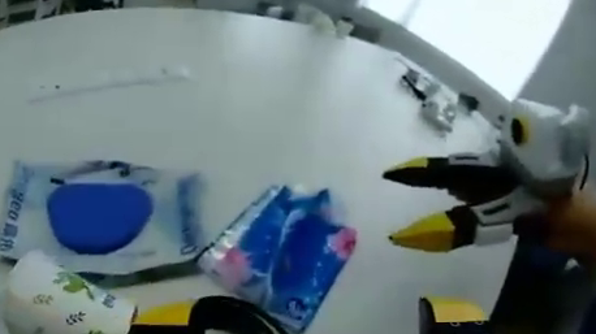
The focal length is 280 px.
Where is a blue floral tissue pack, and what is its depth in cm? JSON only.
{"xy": [280, 257], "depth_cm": 21.9}
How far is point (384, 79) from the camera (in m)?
0.88
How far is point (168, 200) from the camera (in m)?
0.24
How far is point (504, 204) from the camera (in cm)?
17.6
